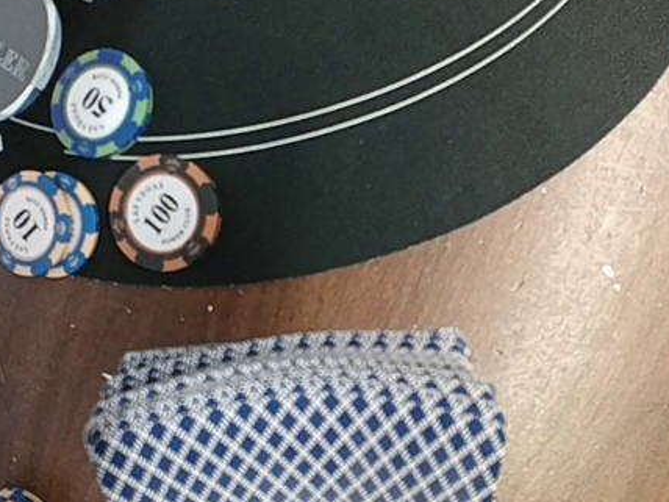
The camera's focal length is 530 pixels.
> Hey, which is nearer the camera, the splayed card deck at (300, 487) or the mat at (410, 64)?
The splayed card deck.
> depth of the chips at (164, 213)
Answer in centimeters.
17.1 centimeters.
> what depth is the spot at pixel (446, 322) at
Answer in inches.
7.0 inches.
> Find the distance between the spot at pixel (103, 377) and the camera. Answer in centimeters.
18.7 centimeters.
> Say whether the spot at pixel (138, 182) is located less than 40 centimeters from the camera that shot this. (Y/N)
Y.
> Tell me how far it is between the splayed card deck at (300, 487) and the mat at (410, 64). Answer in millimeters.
142 millimeters.
